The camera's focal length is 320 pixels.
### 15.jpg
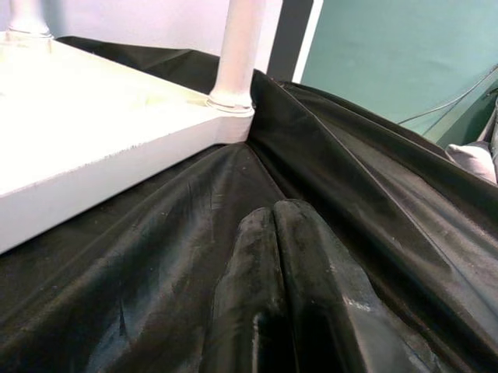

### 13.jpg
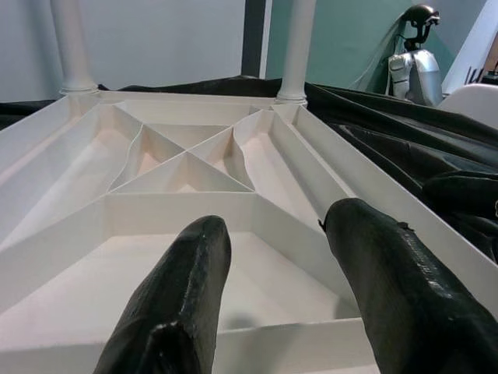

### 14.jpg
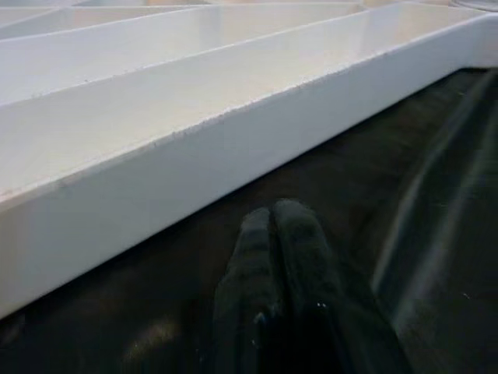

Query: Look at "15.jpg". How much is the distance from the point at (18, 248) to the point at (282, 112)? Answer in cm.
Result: 23.1 cm.
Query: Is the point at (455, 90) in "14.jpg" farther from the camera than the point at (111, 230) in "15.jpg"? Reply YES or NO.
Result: YES.
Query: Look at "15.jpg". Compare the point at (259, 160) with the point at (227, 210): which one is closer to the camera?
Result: The point at (227, 210).
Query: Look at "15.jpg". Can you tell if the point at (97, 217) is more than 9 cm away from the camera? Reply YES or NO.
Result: YES.
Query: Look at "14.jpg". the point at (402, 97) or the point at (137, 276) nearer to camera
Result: The point at (137, 276).
